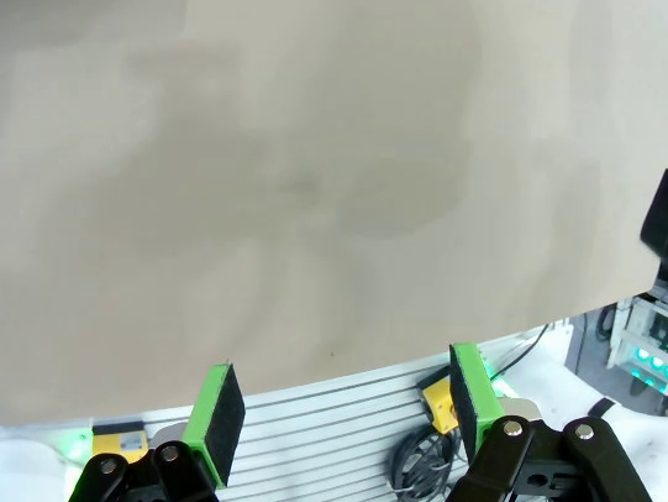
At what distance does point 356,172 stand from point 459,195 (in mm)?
116

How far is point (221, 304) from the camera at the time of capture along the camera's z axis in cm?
37.5

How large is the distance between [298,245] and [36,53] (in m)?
0.268

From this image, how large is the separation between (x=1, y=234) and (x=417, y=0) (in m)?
0.401

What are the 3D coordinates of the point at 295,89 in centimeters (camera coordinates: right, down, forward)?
(-3.1, -12.8, 34.0)

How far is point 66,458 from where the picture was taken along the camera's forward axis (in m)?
0.485

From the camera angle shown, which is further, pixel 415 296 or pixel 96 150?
pixel 415 296

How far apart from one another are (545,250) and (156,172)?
43.5cm

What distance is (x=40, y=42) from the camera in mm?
255

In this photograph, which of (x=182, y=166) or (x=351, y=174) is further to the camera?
(x=351, y=174)

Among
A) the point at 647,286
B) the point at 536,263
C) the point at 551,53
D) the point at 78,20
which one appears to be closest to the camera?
the point at 78,20

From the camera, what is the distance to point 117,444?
47.8 cm

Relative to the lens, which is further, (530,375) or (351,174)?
(530,375)

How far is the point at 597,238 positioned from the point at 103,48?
23.71 inches

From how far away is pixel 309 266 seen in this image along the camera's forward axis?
0.394m

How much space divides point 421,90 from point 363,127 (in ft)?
0.218

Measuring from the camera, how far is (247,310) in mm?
385

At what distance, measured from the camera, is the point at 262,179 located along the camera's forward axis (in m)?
0.354

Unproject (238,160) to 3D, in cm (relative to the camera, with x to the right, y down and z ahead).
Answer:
(-7.5, -7.1, 34.2)

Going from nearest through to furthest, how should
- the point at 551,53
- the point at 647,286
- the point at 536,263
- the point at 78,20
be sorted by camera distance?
1. the point at 78,20
2. the point at 551,53
3. the point at 536,263
4. the point at 647,286

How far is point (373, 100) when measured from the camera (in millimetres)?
367

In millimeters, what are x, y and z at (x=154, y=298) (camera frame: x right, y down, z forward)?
(-148, 40, 351)

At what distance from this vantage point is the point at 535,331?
28.42 inches
